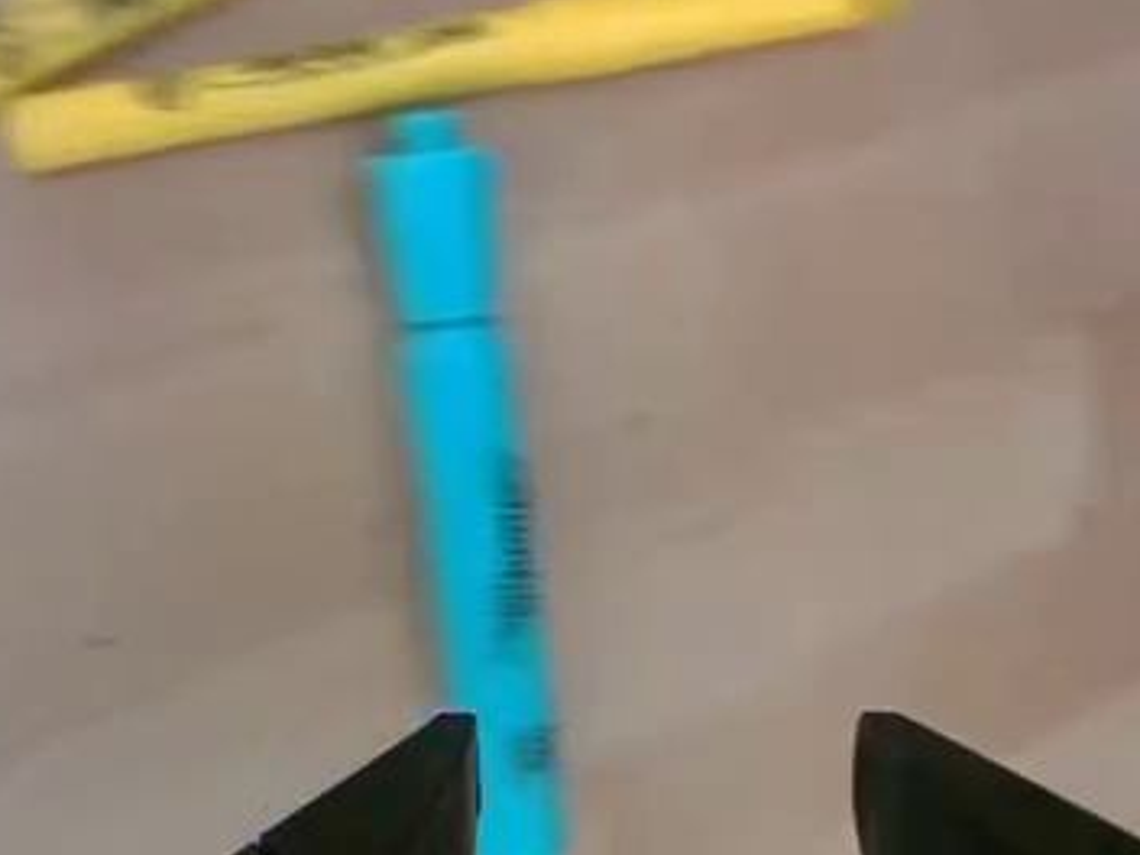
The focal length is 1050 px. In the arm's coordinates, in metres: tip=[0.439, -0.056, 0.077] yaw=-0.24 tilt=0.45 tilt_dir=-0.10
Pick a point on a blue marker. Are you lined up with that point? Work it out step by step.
Blue marker: pixel (474, 484)
Spot straight below the gripper: (401, 571)
Error right in the picture ≈ 0.008 m
Error up in the picture ≈ 0.016 m
Picture right, in the arm's axes = (cos(yaw), sin(yaw)) = (cos(-0.24), sin(-0.24)) = (0.971, -0.238)
Picture up, in the arm's axes = (-sin(yaw), cos(yaw)) = (0.238, 0.971)
Move = error right × picture right + error up × picture up = 0.008 × (0.971, -0.238) + 0.016 × (0.238, 0.971) = (0.012, 0.014) m
Target = tip + move = (0.439, -0.056) + (0.012, 0.014) = (0.451, -0.042) m
Length of the move = √(0.012² + 0.014²) = 0.018 m
Lined up (within 0.02 m)? 0.018 < 0.02, so yes
